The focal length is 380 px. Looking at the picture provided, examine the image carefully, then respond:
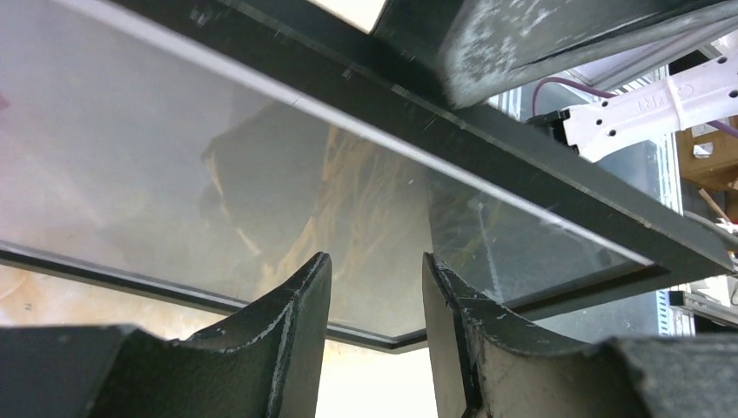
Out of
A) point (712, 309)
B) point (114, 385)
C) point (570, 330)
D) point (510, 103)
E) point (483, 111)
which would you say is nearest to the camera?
point (114, 385)

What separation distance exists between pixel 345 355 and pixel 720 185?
2848mm

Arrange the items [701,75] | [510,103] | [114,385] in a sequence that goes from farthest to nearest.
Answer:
[510,103]
[701,75]
[114,385]

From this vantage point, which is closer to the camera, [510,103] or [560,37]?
[560,37]

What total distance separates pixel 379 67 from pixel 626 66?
29.83 inches

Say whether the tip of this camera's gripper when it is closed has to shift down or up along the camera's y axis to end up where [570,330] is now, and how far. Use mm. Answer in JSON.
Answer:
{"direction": "down", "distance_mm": 173}

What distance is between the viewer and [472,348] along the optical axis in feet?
0.232

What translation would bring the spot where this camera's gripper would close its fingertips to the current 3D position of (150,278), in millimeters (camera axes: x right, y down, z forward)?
(-204, 44, 190)

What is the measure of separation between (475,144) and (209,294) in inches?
12.41

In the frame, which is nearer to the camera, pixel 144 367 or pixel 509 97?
pixel 144 367

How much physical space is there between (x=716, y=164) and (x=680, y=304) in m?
2.079

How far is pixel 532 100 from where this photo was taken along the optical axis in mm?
662

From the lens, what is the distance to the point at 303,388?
3.53 inches

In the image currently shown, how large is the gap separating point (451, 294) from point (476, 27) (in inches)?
2.48

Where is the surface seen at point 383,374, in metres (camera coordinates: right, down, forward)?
(0.009, 0.194, 0.439)

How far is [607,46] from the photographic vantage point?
91mm

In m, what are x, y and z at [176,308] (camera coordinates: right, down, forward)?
(-0.190, 0.095, 0.357)

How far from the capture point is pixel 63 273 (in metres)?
0.318

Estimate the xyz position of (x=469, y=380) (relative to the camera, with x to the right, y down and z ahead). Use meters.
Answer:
(0.018, 0.033, 0.072)

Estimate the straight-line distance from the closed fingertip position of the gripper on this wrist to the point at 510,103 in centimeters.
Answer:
57.5

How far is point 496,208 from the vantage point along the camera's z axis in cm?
16.6

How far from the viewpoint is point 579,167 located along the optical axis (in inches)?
5.83

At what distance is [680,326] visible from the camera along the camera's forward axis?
722mm

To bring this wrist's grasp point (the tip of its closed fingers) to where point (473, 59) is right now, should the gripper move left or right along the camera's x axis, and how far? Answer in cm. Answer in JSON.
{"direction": "right", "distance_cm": 2.3}

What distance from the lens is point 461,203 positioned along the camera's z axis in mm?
166

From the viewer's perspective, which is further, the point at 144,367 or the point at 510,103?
the point at 510,103

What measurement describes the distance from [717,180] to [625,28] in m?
2.952
